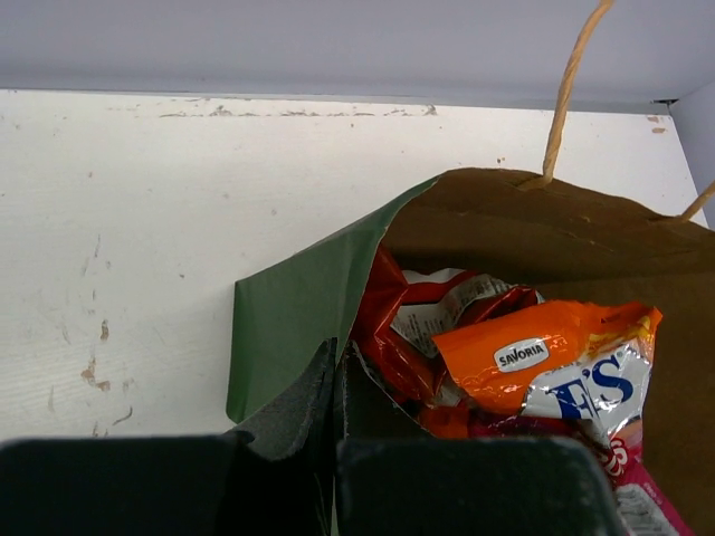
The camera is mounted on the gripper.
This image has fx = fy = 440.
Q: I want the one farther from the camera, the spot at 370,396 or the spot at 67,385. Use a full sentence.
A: Of the spot at 370,396 and the spot at 67,385, the one with the larger depth is the spot at 67,385.
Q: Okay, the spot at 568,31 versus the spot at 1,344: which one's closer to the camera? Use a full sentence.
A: Of the spot at 568,31 and the spot at 1,344, the one in front from the camera's view is the spot at 1,344.
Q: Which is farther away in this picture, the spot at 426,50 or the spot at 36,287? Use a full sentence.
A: Between the spot at 426,50 and the spot at 36,287, the more distant from the lens is the spot at 426,50.
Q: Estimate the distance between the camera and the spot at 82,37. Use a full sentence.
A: The spot at 82,37 is at a depth of 333 millimetres.
